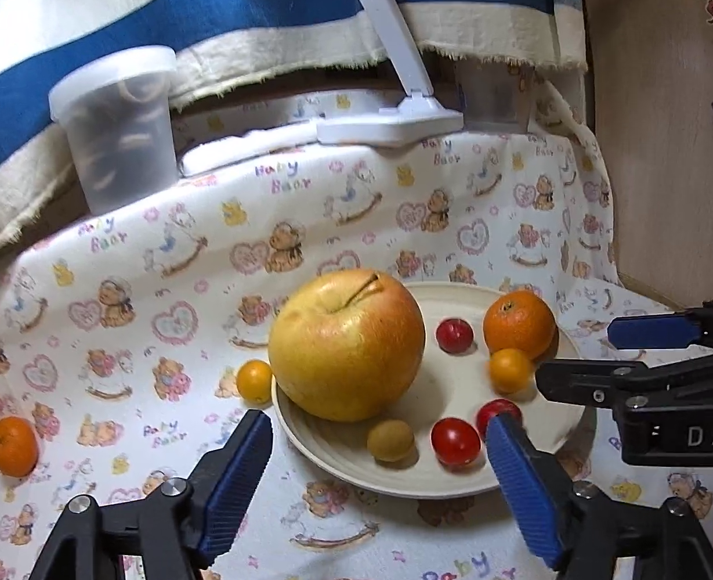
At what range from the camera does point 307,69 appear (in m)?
0.314

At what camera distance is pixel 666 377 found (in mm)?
78

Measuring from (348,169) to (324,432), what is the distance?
175 millimetres

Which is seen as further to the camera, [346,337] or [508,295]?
[508,295]

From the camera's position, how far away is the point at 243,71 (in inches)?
8.86

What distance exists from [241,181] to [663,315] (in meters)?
0.266

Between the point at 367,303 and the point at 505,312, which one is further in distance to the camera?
the point at 505,312

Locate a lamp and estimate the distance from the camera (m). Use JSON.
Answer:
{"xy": [390, 129], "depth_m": 0.231}

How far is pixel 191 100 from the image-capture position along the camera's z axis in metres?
0.233

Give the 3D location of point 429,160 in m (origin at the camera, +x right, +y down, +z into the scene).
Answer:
(0.056, -0.104, 0.267)

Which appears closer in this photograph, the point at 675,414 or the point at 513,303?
the point at 675,414

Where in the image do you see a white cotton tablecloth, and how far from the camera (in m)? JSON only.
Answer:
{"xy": [158, 375], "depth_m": 0.233}

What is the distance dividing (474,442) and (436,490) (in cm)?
3.8

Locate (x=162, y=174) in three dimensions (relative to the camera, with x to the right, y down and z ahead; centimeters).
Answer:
(-13.8, -8.4, 21.8)

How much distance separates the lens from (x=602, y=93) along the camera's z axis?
286mm

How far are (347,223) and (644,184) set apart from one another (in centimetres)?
32.1

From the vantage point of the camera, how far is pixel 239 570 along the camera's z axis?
0.397 ft

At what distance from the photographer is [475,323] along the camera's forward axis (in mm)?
258

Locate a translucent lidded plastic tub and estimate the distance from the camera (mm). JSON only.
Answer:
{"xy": [115, 129], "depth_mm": 178}

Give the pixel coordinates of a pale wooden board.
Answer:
[663, 108]

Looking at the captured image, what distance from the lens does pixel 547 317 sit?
0.205m
